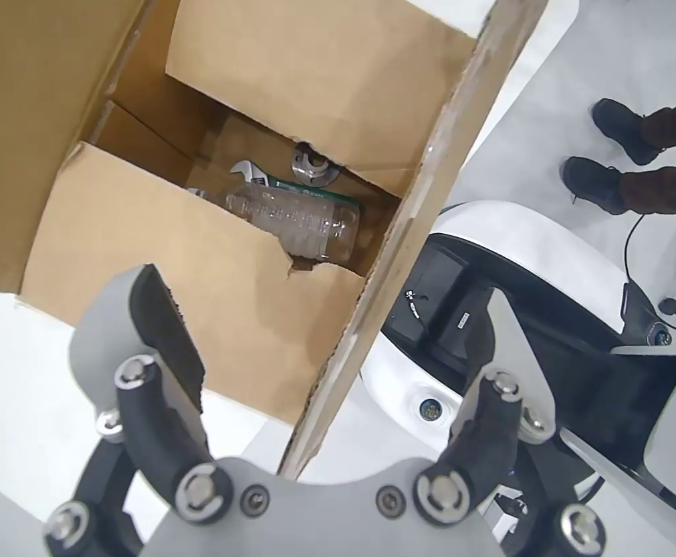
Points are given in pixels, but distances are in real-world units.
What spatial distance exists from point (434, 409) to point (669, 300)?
1076 millimetres

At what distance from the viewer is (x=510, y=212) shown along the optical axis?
658 millimetres

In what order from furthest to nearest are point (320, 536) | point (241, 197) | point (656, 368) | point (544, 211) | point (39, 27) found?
point (544, 211)
point (656, 368)
point (241, 197)
point (39, 27)
point (320, 536)

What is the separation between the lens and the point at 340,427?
101.8cm

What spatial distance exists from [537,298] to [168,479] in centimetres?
80.0

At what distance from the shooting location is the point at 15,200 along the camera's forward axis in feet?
0.604

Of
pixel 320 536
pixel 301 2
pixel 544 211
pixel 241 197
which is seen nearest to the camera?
pixel 320 536

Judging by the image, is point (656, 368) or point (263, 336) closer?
point (263, 336)

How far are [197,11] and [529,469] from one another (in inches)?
12.91

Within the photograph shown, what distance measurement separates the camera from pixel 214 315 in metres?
0.216

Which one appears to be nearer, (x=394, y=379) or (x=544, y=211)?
(x=394, y=379)

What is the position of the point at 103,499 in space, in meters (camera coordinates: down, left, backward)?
(0.051, 0.054, -0.067)

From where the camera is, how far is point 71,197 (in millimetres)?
203

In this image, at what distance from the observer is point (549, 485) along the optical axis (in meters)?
0.072

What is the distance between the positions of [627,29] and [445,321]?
124.4cm

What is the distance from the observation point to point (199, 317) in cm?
21.6

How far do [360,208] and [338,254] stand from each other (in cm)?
6.2

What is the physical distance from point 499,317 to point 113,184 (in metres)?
0.240

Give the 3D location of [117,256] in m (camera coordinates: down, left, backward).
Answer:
(-0.015, 0.152, -0.210)

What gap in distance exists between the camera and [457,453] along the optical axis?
7.0 cm

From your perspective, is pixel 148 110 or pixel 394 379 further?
pixel 394 379

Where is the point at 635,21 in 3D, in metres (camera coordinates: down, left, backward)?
(-0.901, -1.045, -1.022)

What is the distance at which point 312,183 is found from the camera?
0.352 m
